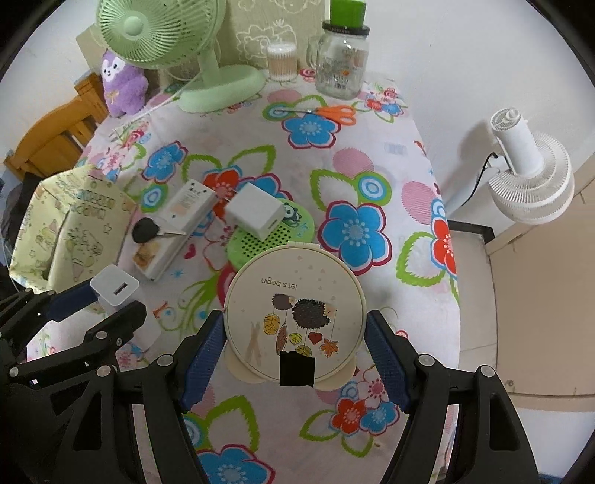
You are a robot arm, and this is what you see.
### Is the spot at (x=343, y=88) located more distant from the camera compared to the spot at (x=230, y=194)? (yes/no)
yes

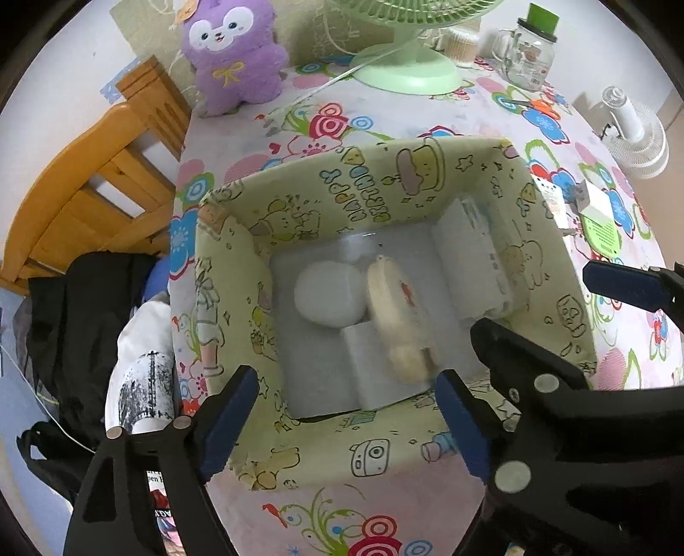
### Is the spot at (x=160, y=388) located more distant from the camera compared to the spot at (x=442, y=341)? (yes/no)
yes

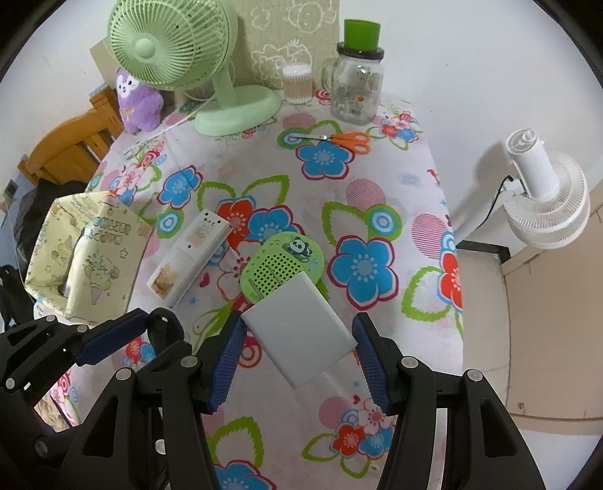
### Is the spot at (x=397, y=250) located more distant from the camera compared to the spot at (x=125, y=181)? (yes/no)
no

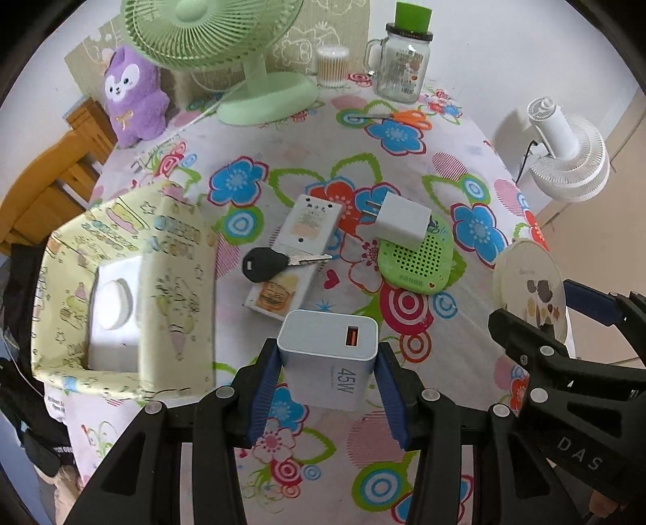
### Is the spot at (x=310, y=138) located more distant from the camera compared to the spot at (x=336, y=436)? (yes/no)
yes

